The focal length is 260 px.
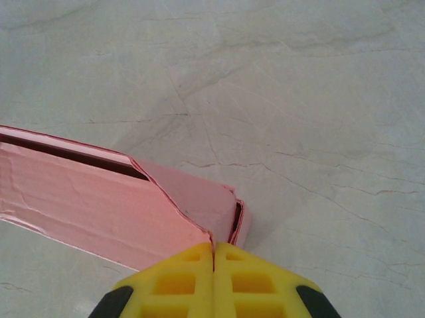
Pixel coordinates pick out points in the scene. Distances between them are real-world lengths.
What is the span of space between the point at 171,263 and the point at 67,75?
10.96 inches

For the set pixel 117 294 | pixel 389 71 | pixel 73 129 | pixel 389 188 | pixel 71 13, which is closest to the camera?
pixel 117 294

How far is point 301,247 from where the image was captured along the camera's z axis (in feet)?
0.646

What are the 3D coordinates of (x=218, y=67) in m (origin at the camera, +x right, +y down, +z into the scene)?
(0.009, -0.089, 0.251)

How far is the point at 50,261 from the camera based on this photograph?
227mm

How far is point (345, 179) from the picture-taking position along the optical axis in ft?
0.672

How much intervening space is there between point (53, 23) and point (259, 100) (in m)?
0.264

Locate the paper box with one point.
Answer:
(99, 198)

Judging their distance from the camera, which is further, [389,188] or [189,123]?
[189,123]

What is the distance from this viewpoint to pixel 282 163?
0.710ft

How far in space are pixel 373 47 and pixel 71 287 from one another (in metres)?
0.336

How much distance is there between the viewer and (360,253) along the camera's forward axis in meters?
0.189

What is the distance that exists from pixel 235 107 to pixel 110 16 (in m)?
0.187

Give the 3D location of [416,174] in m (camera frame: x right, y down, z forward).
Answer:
(0.158, 0.011, 0.197)

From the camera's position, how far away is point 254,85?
0.788 feet

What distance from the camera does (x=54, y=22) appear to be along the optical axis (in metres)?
0.306

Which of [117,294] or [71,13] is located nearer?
[117,294]

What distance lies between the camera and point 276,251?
199 mm
